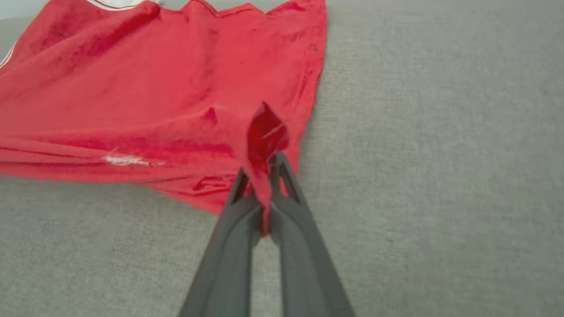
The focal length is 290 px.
How far does the camera sit from the spot at (368, 304) in cm? Round it.
17
Give me the depth of the spot at (53, 231). (in cm) Round it.
20
Compared to the spot at (441, 280), how much farther from the lens is the spot at (413, 72) in cm? Round it.
8
Tell me if the spot at (486, 269) is beyond 9 cm from the camera. True or false?
True.
Give the 3D distance separating the spot at (413, 72) and the spot at (368, 304). (in cm) Round it.
18
Need depth of the spot at (80, 292) from the camera. (in cm) Round it.
18
